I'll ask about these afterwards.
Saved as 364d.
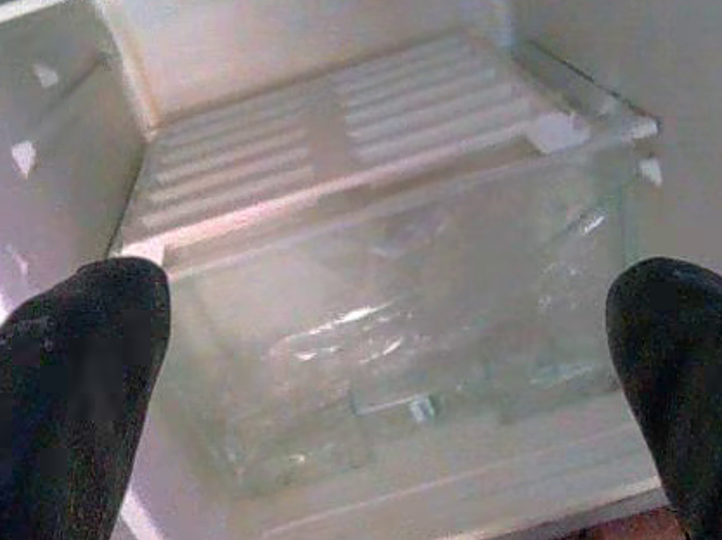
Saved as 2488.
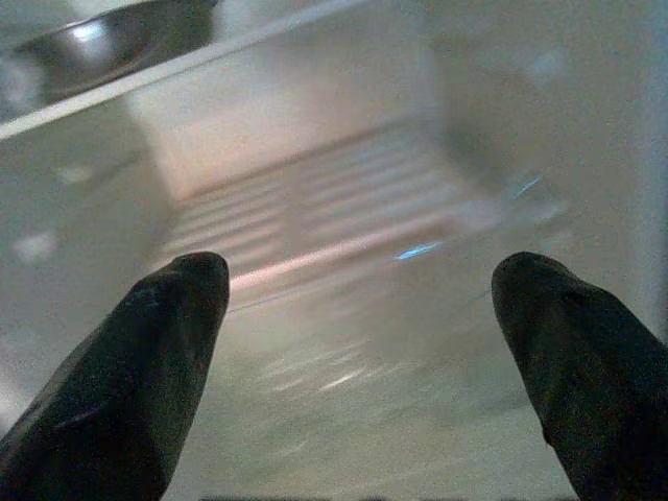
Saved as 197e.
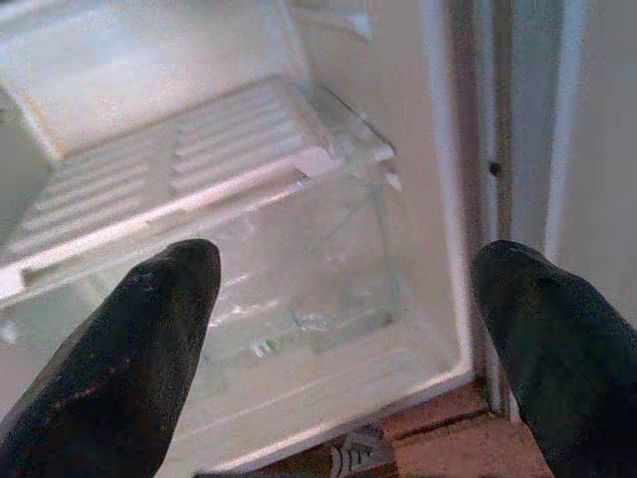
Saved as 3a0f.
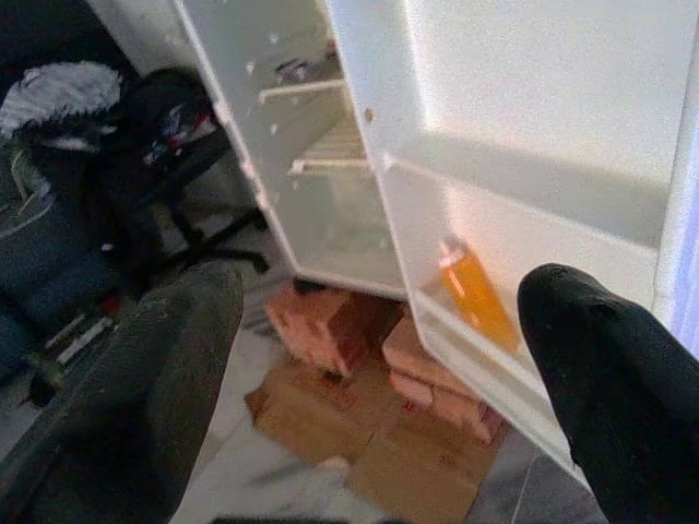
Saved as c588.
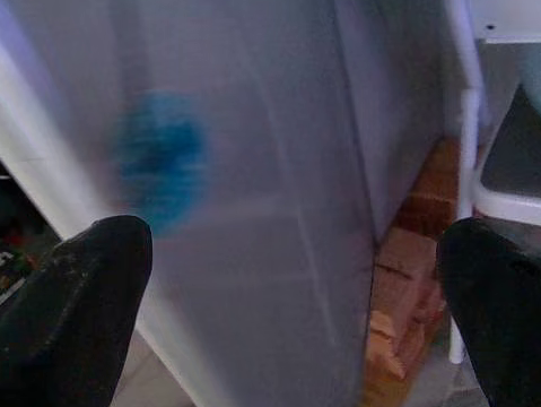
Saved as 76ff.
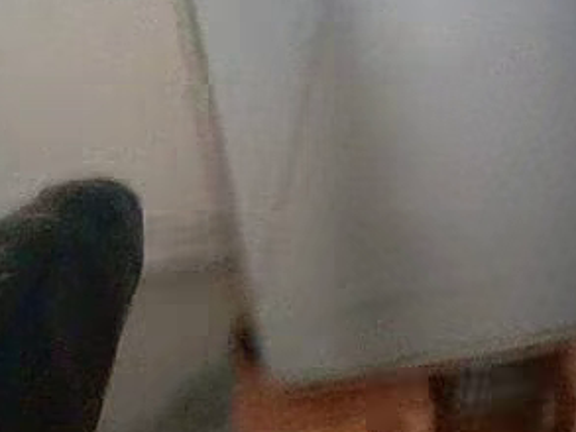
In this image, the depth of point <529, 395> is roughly 38.7 inches.
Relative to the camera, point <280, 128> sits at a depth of 24.1 inches.
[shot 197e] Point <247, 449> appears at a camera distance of 16.0 inches.
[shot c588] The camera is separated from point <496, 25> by 19.2 inches.
